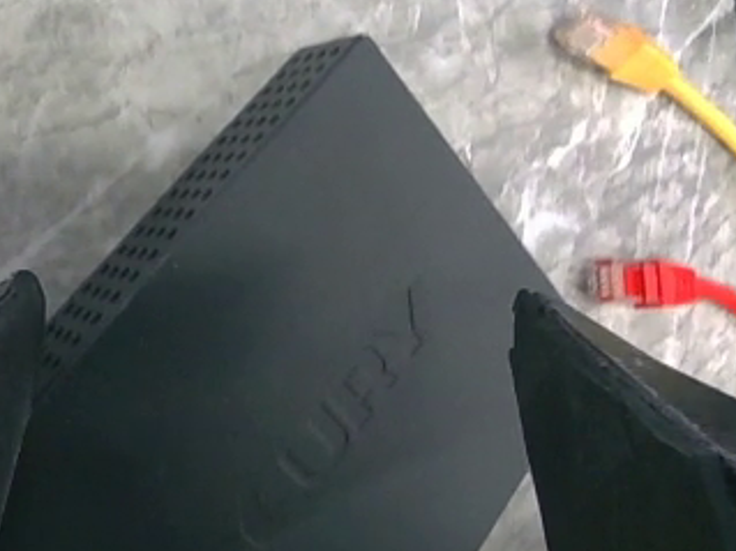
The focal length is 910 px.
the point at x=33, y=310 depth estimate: 14.5 cm
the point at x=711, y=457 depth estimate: 8.3 cm
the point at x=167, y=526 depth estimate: 15.5 cm
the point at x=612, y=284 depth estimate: 25.8 cm
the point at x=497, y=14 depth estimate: 22.9 cm
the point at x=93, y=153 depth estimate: 16.9 cm
